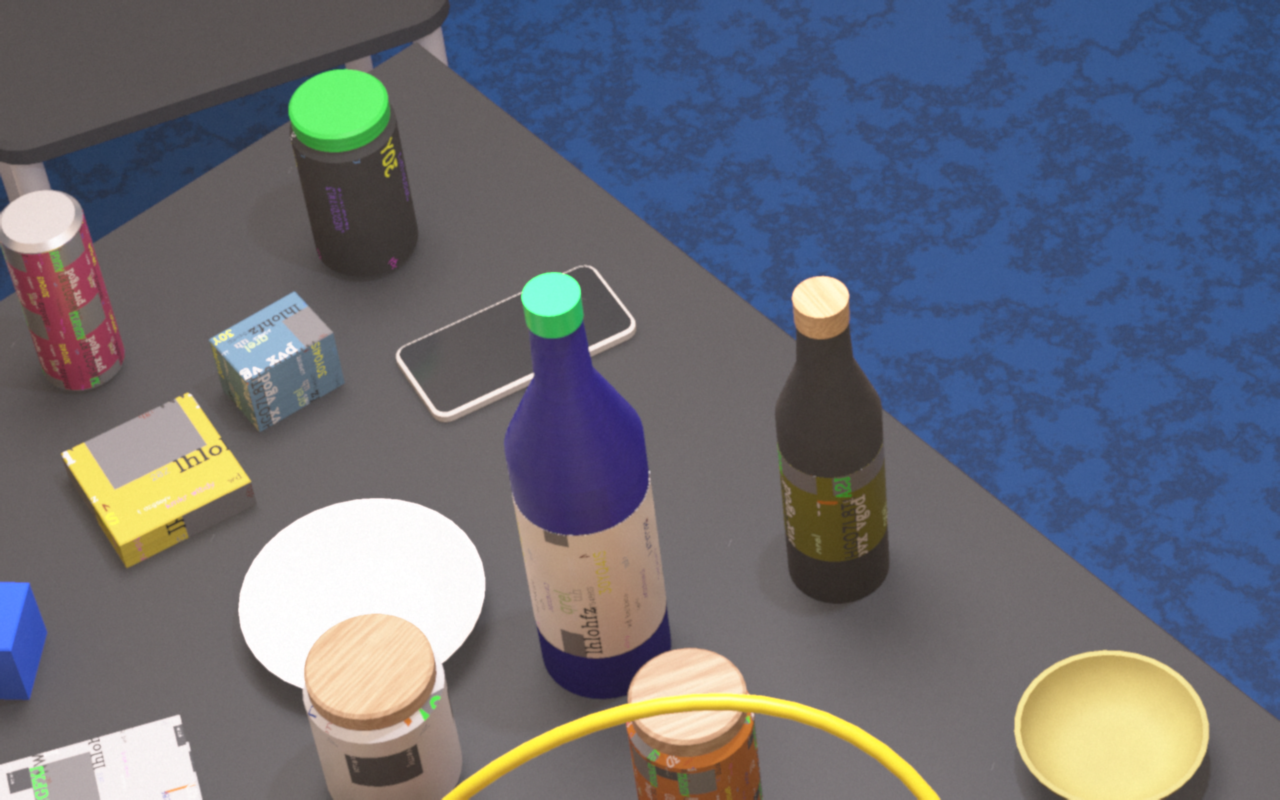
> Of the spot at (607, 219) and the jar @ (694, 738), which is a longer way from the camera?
the spot at (607, 219)
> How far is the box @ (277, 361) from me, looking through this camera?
2.04 m
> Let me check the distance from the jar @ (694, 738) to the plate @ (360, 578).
0.32 m
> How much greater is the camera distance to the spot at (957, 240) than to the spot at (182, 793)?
1.53 m
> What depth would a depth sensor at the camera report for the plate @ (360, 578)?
1.98 m
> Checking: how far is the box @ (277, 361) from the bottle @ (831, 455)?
0.39 m
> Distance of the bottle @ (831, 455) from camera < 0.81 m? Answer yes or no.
no
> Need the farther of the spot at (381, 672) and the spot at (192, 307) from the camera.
the spot at (192, 307)
